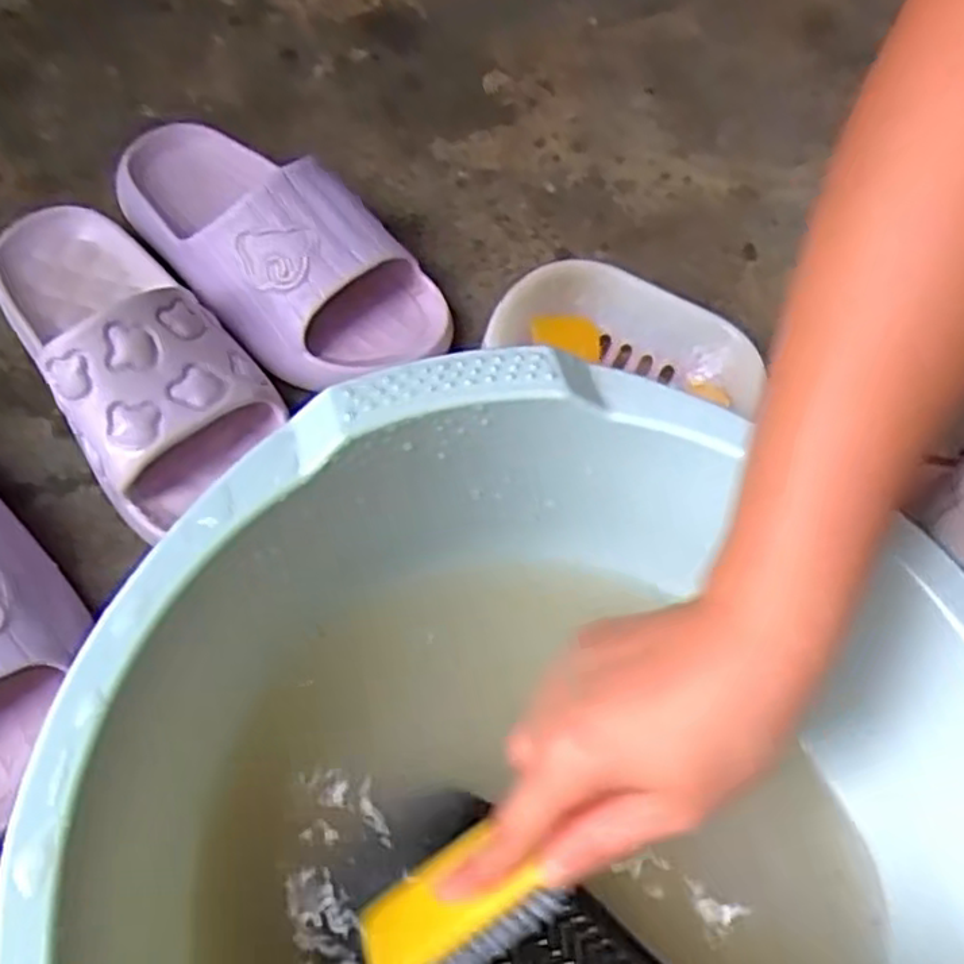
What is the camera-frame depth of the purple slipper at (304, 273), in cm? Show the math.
Edges: (162, 125), (390, 365)
Physical size across the view ≈ 20.3 cm
Size in pixels = √((390 - 162)² + (365 - 125)²) = 331 px
Focal length ≈ 900 px
Depth = focal length × physical size / size in pixels = 900 × 20.3 / 331 = 55.2 cm
